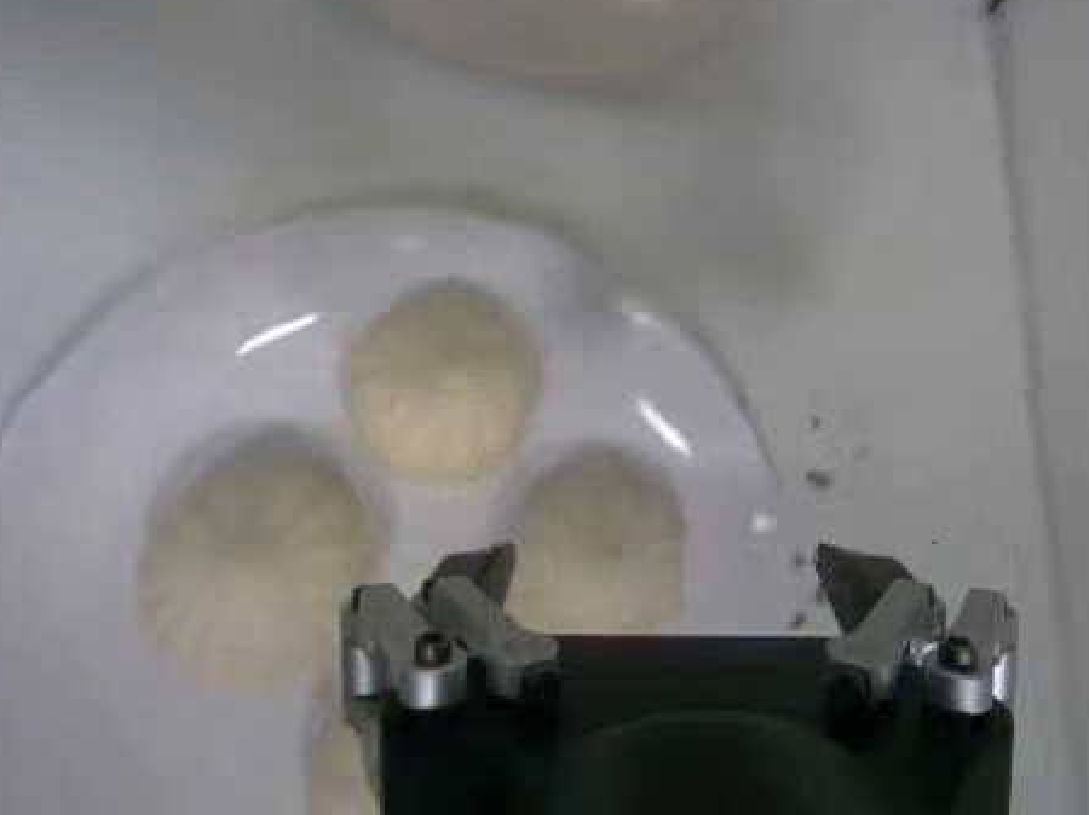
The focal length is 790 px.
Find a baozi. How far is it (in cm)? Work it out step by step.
Location: (603, 530)
Endpoints: (523, 540), (683, 540)
Span in the image = 683 - 523 = 160 px
True span ≈ 7.1 cm
Distance from the camera = focal length × true span / span in the image = 790 × 7.1 / 160 = 35.1 cm
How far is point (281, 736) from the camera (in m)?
0.299
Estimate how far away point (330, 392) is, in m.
0.322
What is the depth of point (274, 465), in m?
0.312
